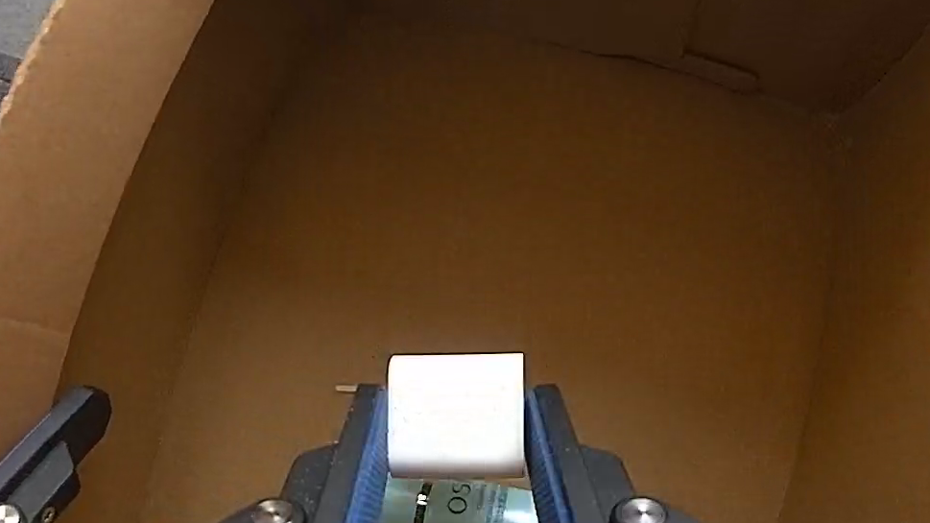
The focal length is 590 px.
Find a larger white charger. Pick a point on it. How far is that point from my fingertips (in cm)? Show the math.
Where the fingertips would meet: pixel (463, 414), depth: about 12.9 cm
Larger white charger: pixel (456, 409), depth: about 11.9 cm
Forward = object depth - fingertip depth = 11.9 - 12.9 = -1.0 cm
Right of the fingertips: about -0.2 cm
Down from the fingertips: about -0.4 cm
Distance = sqrt(forward^2 + right^2 + down^2) = sqrt((-1.0)^2 + (-0.2)^2 + (-0.4)^2) = 1.1 cm
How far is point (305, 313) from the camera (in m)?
0.194
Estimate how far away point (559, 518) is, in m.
0.082
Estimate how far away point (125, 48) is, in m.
0.123
